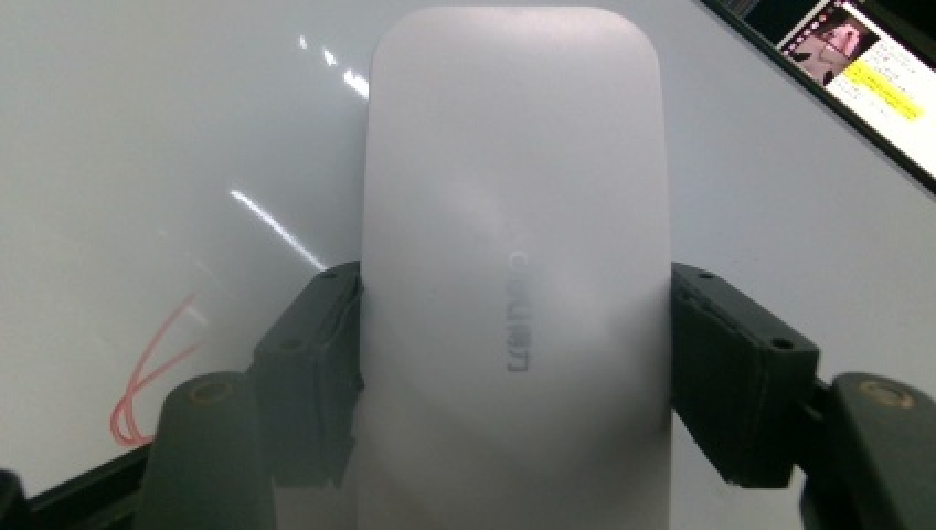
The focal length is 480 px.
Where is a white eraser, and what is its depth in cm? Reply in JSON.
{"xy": [515, 409], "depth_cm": 8.7}
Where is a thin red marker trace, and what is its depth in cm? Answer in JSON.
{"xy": [124, 431], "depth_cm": 11.7}
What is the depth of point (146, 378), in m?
0.12
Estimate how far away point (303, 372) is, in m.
0.07
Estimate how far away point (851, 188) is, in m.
0.13
